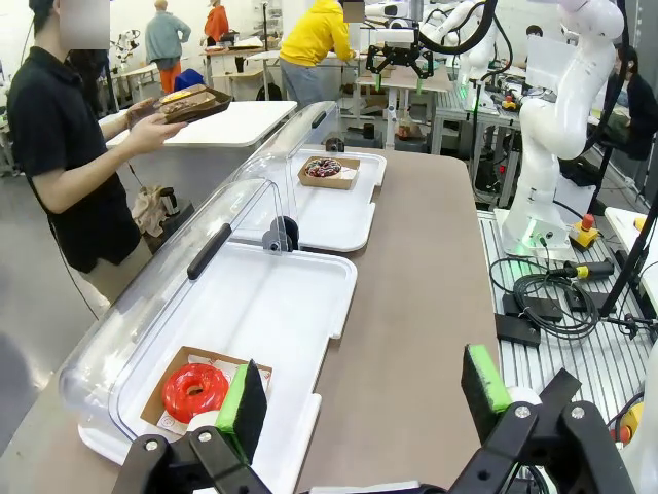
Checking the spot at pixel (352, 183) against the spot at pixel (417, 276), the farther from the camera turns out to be the spot at pixel (352, 183).
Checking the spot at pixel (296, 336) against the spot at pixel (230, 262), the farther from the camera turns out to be the spot at pixel (230, 262).
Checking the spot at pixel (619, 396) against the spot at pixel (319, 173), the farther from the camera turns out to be the spot at pixel (319, 173).
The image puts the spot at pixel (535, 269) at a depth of 88.9 cm.
